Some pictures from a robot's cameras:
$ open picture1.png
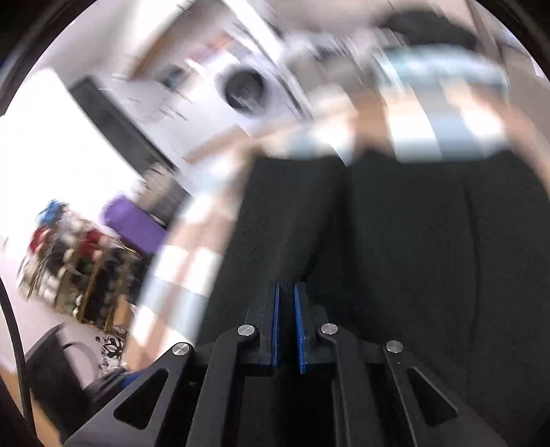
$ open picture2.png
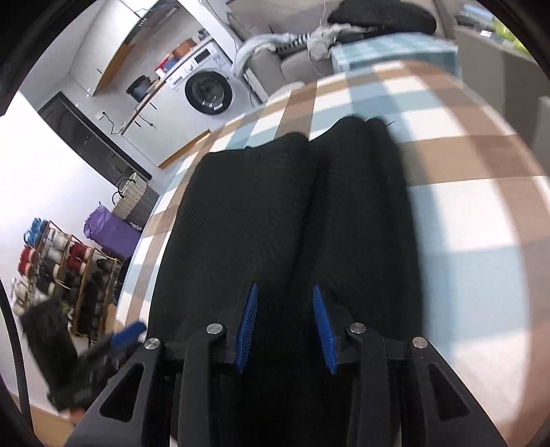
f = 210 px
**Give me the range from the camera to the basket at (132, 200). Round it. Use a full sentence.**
Seen from the camera, the basket at (132, 200) lies at a depth of 1.3 meters.

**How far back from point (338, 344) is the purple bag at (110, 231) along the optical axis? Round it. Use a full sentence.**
The range offset of the purple bag at (110, 231) beyond point (338, 344) is 1.2 meters.

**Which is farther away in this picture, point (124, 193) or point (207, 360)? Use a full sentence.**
Between point (207, 360) and point (124, 193), the one that lies farther from the camera is point (124, 193).

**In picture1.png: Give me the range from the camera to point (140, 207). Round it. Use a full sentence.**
The range from the camera to point (140, 207) is 1.4 meters.

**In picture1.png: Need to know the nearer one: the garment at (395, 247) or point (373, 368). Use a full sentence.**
For the garment at (395, 247) versus point (373, 368), closer to the camera is point (373, 368).

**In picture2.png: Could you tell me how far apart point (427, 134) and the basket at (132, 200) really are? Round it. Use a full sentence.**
The distance from point (427, 134) to the basket at (132, 200) is 1.7 meters.

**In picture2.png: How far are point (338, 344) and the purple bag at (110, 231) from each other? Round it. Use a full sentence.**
The estimated distance from the purple bag at (110, 231) to point (338, 344) is 1.8 meters.

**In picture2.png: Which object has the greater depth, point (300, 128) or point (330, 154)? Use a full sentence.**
Of point (300, 128) and point (330, 154), the one with the larger depth is point (300, 128).

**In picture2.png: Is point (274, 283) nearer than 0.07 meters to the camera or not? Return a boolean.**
false

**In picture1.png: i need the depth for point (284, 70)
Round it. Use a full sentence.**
The camera sees point (284, 70) at a depth of 1.3 meters.

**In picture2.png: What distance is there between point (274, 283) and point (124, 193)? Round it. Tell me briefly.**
Straight-line distance, point (274, 283) to point (124, 193): 1.6 meters.

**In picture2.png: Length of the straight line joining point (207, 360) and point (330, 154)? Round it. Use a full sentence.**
The vector from point (207, 360) to point (330, 154) has a length of 0.2 meters.

